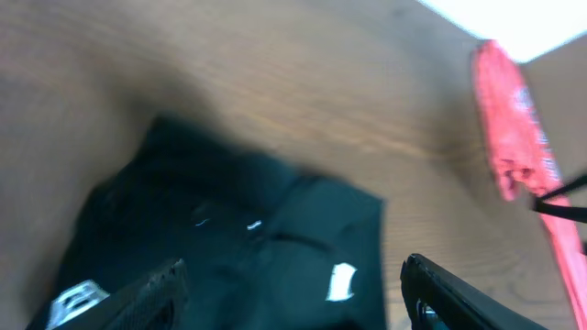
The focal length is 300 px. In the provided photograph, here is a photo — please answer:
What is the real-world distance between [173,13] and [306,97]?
0.152 m

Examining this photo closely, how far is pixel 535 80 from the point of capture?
0.793m

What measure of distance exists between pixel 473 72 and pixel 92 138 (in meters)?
0.680

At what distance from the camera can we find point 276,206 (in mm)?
257

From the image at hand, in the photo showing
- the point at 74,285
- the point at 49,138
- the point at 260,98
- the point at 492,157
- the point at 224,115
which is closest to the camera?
the point at 74,285

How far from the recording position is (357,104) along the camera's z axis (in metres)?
0.377

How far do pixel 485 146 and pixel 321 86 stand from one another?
38.0 cm

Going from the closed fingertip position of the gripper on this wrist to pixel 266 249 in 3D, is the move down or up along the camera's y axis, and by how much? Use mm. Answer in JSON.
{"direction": "down", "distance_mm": 34}

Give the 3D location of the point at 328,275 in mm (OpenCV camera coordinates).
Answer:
(29, 97, 264)

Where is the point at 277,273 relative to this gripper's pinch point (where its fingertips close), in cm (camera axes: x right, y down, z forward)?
(-1.4, 5.4, 14.6)

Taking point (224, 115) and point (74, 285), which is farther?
point (224, 115)

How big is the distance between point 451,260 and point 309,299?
0.242 m

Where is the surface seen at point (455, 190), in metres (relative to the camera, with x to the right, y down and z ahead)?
(0.240, 0.037, 0.445)

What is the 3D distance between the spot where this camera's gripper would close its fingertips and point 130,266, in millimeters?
143

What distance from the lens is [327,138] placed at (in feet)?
1.090

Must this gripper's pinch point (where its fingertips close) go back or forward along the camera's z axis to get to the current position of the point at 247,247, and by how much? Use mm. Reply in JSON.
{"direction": "forward", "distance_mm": 138}

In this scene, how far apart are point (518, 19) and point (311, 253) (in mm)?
737

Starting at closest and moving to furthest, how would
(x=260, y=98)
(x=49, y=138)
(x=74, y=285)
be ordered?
(x=74, y=285), (x=49, y=138), (x=260, y=98)

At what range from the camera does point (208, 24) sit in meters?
0.287

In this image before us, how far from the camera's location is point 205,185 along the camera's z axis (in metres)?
0.235

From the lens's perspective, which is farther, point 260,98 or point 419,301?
point 260,98

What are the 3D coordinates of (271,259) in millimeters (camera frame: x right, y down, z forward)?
(-20, 76, 241)

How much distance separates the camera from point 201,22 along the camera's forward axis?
283 mm

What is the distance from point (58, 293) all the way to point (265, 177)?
158mm

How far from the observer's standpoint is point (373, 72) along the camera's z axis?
0.417 metres

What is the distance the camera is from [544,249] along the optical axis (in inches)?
22.07
